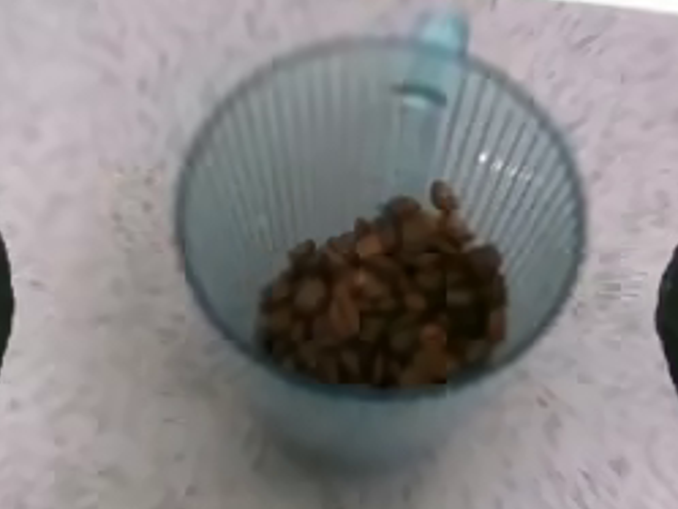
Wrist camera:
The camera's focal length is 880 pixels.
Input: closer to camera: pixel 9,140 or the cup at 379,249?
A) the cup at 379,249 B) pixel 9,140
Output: A
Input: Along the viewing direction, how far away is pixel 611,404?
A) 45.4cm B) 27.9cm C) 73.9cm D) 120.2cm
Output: B
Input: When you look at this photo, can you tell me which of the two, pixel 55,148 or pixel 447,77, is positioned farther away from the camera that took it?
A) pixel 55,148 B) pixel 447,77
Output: A
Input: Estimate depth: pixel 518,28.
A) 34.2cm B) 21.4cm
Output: A
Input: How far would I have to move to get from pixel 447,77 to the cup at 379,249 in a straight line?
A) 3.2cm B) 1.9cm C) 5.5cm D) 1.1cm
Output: C
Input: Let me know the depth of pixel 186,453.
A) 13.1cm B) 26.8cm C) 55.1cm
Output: B
